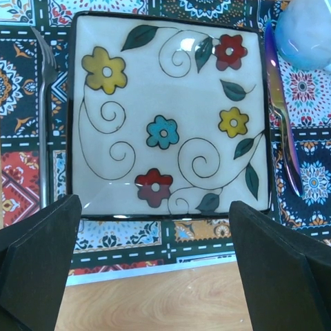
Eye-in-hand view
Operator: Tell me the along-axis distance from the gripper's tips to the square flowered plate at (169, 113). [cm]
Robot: approximately 17 cm
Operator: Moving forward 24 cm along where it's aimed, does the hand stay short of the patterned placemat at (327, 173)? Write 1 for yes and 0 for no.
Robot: 0
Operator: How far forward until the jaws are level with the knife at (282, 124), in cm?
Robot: approximately 18 cm
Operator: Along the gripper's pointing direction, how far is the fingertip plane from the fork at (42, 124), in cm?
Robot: approximately 14 cm
